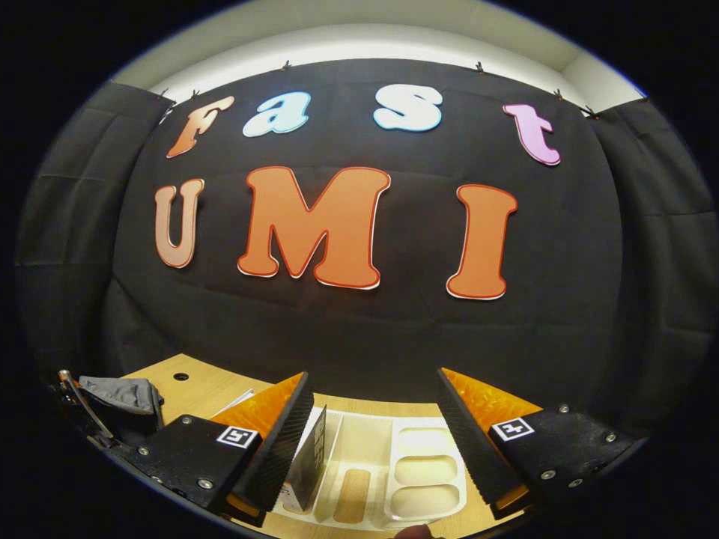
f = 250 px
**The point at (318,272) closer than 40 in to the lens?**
yes

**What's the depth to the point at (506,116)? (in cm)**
46.7

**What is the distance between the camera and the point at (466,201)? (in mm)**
500

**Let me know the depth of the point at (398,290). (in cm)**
54.2

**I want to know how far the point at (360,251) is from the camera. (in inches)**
21.0

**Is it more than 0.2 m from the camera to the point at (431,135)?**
yes

